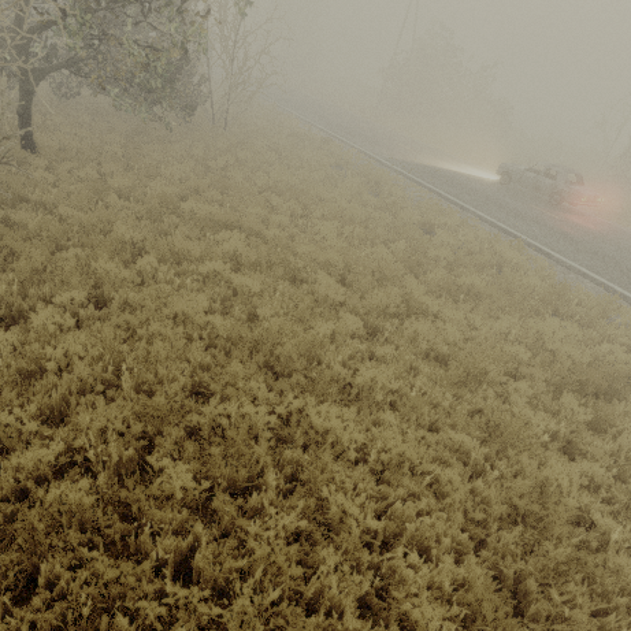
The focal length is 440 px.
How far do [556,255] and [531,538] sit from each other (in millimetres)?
11296

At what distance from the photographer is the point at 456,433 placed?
594 cm

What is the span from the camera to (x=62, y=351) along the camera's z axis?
16.4 feet

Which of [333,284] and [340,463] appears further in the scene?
[333,284]

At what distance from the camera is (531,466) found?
211 inches

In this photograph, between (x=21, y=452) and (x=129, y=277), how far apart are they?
359 centimetres

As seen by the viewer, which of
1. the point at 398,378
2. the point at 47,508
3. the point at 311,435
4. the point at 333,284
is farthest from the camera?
the point at 333,284

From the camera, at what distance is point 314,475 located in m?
4.51

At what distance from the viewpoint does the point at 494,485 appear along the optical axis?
17.6 feet

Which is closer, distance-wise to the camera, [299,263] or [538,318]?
[299,263]

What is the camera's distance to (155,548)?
3633mm

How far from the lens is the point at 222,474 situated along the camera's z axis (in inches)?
173

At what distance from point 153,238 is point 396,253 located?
18.5ft

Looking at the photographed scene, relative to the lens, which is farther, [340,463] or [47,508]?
[340,463]

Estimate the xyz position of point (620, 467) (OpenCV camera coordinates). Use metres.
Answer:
(4.06, 2.05, 6.19)

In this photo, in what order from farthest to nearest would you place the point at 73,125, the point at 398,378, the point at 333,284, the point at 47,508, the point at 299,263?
1. the point at 73,125
2. the point at 299,263
3. the point at 333,284
4. the point at 398,378
5. the point at 47,508

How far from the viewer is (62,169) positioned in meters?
11.2

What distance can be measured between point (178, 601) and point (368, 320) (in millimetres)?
5372

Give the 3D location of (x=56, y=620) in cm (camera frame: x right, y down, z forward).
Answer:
(-196, 231, 309)

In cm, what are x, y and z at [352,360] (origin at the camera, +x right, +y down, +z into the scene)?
(53, 69, 668)
